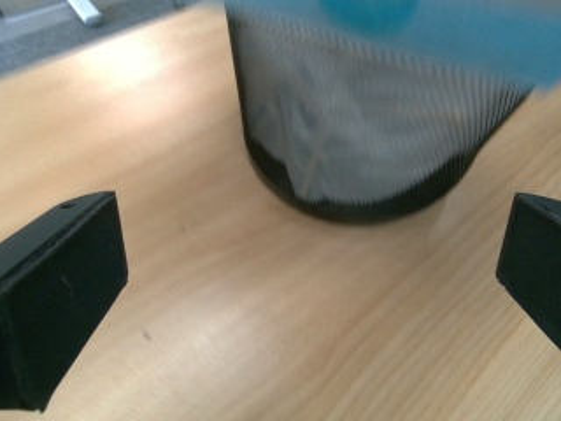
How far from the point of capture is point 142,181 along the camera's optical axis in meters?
0.31

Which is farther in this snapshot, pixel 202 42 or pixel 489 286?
pixel 202 42

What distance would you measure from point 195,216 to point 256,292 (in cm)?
7.6

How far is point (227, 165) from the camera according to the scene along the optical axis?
1.038 ft

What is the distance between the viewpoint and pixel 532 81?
0.439ft

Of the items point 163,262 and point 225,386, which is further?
point 163,262

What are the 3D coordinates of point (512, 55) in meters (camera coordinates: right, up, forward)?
(0.079, 0.053, 0.127)

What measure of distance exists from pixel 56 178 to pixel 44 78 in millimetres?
123

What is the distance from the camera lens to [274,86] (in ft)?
0.75

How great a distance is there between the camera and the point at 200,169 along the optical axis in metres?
0.31

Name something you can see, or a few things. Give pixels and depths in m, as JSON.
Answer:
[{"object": "bin", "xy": [372, 132], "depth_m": 0.214}]

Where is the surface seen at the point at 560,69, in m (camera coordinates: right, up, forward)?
(0.097, 0.049, 0.129)

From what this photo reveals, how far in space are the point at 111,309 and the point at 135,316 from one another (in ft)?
0.06

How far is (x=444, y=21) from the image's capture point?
12.2 centimetres

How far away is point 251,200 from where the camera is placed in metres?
0.30

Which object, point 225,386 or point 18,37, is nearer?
point 225,386

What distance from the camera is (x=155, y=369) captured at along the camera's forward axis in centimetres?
23.6

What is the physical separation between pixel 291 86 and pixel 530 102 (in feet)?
0.97
